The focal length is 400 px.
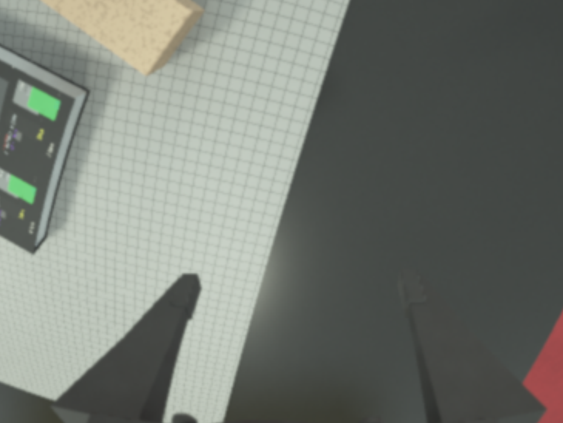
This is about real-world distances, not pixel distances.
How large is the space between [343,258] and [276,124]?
4.22 inches

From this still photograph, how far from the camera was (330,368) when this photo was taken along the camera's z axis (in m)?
0.337

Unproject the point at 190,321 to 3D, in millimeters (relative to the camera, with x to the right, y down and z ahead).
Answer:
(-72, 86, 304)

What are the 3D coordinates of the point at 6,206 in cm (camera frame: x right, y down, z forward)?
(-18.4, -0.3, 22.8)

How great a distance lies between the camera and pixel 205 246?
271 mm

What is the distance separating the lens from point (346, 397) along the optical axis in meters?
0.361

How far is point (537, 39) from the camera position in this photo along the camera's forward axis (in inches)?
8.08

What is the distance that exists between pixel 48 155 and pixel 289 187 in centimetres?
15.1

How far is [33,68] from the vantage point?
20.2cm

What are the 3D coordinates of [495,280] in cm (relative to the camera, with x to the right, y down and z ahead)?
(17.5, 5.8, 29.7)

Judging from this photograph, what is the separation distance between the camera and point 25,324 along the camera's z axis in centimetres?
30.9

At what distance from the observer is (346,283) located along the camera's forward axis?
11.46 inches

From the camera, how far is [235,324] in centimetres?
30.7

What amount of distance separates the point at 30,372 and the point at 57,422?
0.096 meters

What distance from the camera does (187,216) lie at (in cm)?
26.0
